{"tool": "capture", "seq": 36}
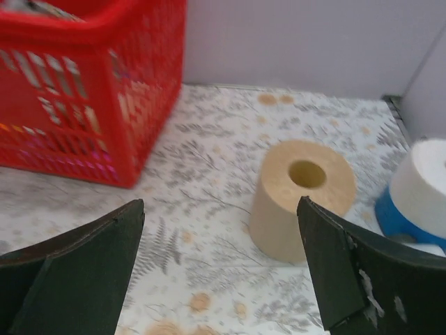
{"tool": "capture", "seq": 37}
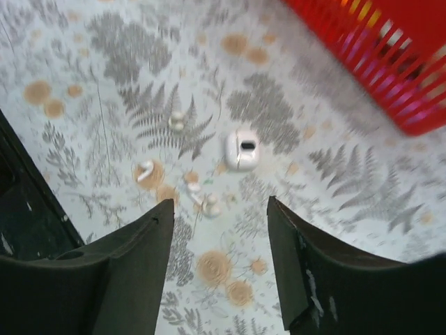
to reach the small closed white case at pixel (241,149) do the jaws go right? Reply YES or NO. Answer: YES.
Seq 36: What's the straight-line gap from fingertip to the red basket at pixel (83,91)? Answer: 18.7cm.
